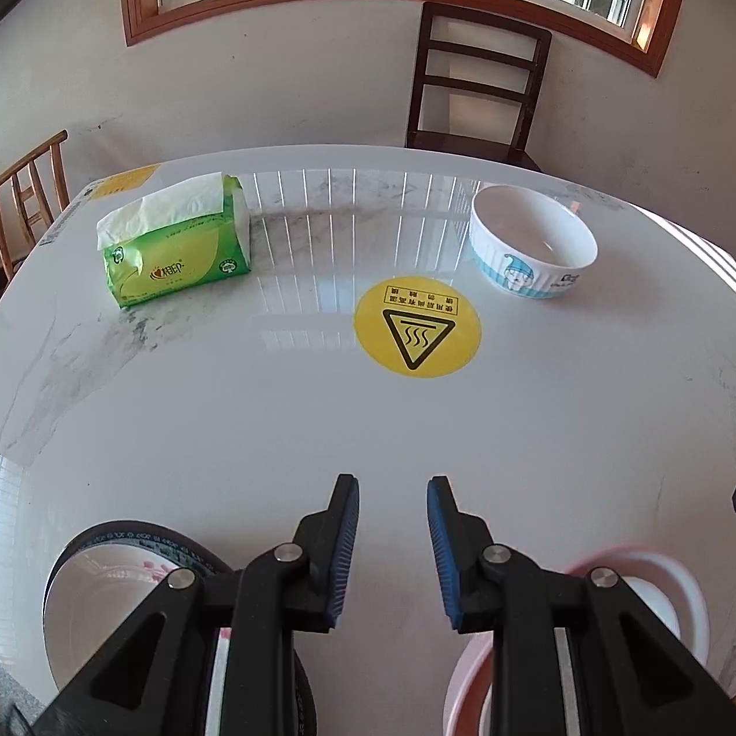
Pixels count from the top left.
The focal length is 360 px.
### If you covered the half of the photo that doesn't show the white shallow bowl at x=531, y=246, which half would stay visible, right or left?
right

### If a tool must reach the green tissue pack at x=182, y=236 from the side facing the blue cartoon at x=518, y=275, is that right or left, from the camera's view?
right

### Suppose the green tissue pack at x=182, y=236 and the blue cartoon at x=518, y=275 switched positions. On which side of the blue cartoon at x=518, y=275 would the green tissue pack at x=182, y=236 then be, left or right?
right

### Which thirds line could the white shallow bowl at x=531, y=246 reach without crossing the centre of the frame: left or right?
right

